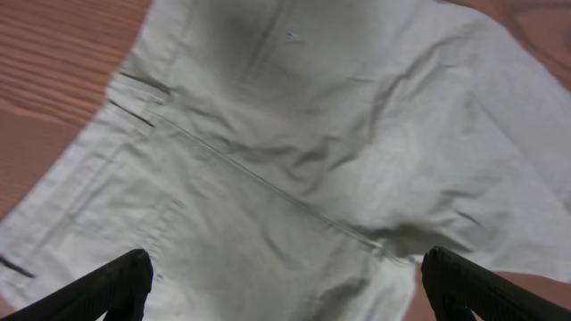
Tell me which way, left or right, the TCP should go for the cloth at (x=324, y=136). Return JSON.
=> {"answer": "right"}
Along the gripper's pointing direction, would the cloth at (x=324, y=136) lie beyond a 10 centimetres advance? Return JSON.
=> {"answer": true}
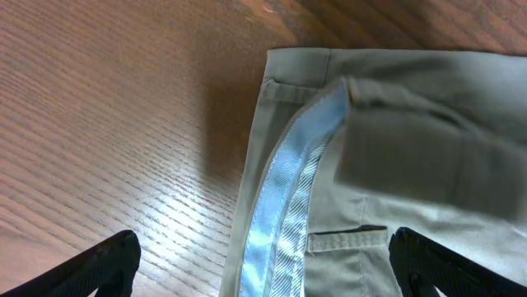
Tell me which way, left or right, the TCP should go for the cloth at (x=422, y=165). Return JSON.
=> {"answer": "right"}
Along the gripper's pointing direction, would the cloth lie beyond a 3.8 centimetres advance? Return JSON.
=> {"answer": true}
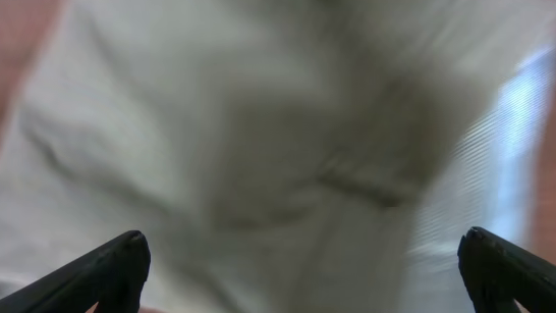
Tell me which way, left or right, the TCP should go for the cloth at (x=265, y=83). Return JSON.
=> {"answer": "left"}
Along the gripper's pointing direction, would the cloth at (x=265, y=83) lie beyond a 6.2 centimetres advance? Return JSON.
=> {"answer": true}
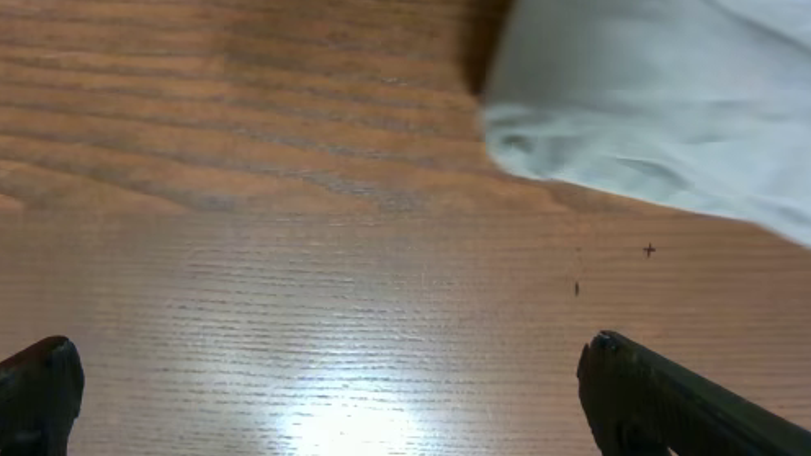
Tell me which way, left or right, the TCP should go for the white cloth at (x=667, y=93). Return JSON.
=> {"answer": "right"}
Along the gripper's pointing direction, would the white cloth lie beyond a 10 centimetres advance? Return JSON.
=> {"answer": true}
